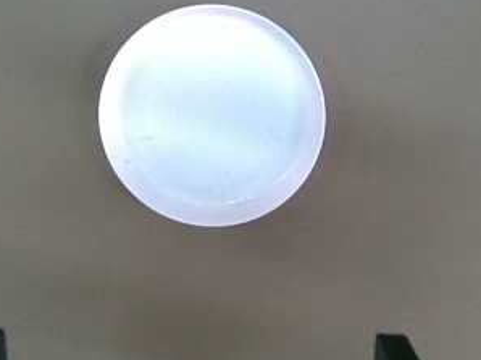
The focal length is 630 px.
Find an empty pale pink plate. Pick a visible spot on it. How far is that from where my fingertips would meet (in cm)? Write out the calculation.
Where the fingertips would meet: at (196, 349), depth ≈ 16.4 cm
Empty pale pink plate: at (213, 113), depth ≈ 52.5 cm
Ahead = object depth - fingertip depth = 52.5 - 16.4 = 36.1 cm
Right of the fingertips ≈ -0.9 cm
Down from the fingertips ≈ -6.7 cm
Straight-line distance = sqrt(ahead^2 + right^2 + down^2) = sqrt(36.1^2 + (-0.9)^2 + (-6.7)^2) = 36.7 cm
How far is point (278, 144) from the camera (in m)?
0.529
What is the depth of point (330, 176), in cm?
53.8
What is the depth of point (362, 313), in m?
0.564
